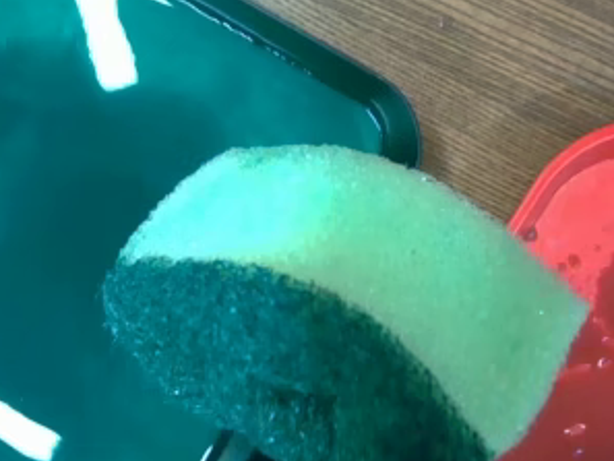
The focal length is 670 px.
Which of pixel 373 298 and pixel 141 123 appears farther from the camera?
pixel 141 123

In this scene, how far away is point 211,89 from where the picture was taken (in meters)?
0.240

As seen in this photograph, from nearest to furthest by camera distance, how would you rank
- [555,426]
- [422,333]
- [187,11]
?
[422,333] < [187,11] < [555,426]

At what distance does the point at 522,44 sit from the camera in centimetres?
23.9

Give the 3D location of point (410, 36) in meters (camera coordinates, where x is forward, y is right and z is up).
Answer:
(0.239, 0.037, 0.070)

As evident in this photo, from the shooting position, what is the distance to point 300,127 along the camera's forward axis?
0.242 m

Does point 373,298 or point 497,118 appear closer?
point 373,298

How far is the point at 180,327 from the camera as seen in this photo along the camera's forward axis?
0.075m

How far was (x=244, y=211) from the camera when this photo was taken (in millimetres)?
72

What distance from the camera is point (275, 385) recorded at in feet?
0.233

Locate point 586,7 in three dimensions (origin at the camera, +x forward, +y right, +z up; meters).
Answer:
(0.236, 0.101, 0.081)

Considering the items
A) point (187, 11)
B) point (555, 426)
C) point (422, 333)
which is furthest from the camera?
point (555, 426)

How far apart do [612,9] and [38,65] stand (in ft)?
0.682

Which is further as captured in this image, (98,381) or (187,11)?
(98,381)

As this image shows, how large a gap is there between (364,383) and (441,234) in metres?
0.017

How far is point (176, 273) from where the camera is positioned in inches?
2.83

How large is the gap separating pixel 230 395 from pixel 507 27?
20.3cm

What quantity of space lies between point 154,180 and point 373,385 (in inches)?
7.69

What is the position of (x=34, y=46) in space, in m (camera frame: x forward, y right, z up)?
(0.240, -0.096, 0.065)

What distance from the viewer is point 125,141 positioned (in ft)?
0.802

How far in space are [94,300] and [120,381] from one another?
3.3cm

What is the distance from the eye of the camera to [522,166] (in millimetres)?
246
